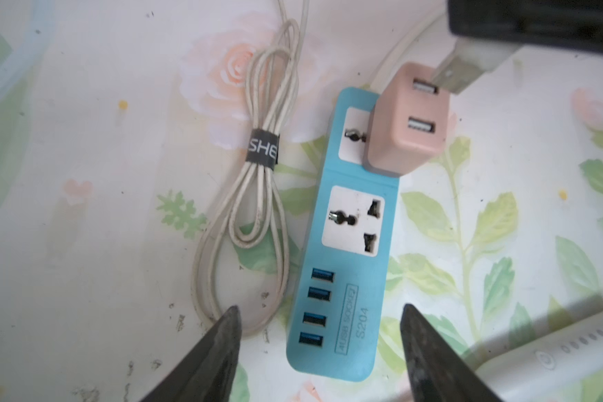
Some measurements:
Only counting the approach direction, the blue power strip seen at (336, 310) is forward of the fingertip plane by 24 mm.
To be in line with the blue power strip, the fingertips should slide 7 mm right.
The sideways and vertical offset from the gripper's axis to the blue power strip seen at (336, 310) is 7 mm right and 27 mm down.
